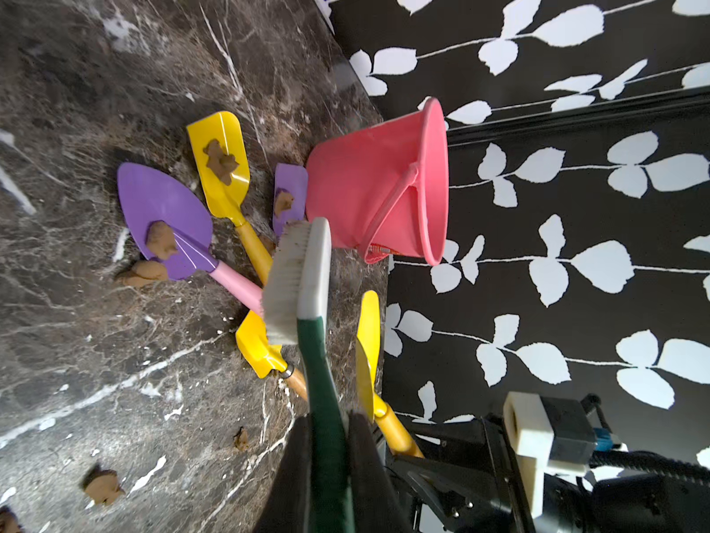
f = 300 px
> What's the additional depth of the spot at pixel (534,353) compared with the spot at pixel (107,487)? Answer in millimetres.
557 millimeters
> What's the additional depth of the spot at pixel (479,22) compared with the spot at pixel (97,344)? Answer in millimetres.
336 millimeters
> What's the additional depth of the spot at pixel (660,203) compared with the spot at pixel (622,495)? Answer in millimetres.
448 millimeters
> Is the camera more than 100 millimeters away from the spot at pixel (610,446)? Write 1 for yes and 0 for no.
1
